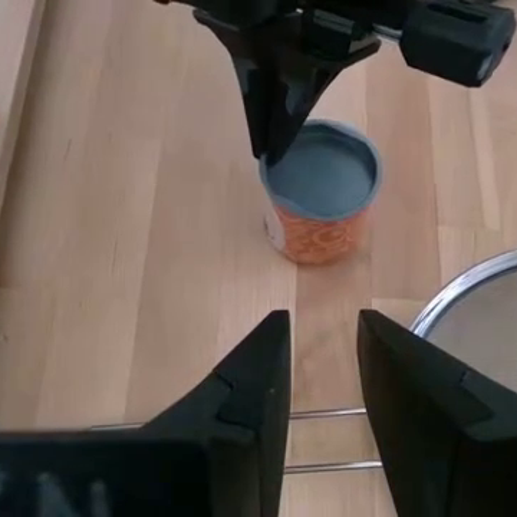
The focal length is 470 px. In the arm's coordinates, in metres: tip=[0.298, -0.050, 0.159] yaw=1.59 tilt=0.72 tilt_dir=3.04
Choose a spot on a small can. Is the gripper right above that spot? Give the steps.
Small can: at (320, 194)
Going straight down, the gripper lands at: (271, 392)
Offset right in the image ≈ 0.021 m
Offset up in the image ≈ 0.100 m
Image right, in the arm's axes = (cos(yaw), sin(yaw)) = (cos(1.59), sin(1.59)) = (-0.019, 1.000)
Image up, in the arm's axes = (-sin(yaw), cos(yaw)) = (-1.000, -0.019)
Move = offset right · image right + offset up · image up = 0.021 · (-0.019, 1.000) + 0.100 · (-1.000, -0.019) = (-0.100, 0.019) m
New position = tip + move = (0.298, -0.050) + (-0.100, 0.019) = (0.198, -0.031) m
Length of the move = √((-0.100)² + 0.019²) = 0.102 m
Lined up (within 0.02 m)? 0.102 ≥ 0.02, so no
